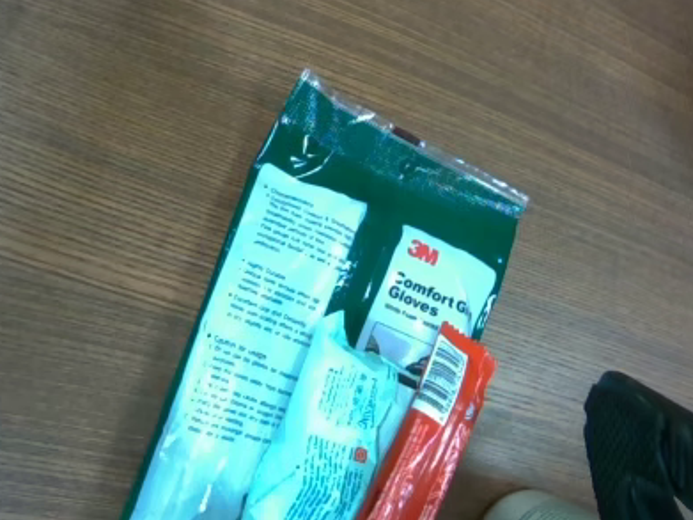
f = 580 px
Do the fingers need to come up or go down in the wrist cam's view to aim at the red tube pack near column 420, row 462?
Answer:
down
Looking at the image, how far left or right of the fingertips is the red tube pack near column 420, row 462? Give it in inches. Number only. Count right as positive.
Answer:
2
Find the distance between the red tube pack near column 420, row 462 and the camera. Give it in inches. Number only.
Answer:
9
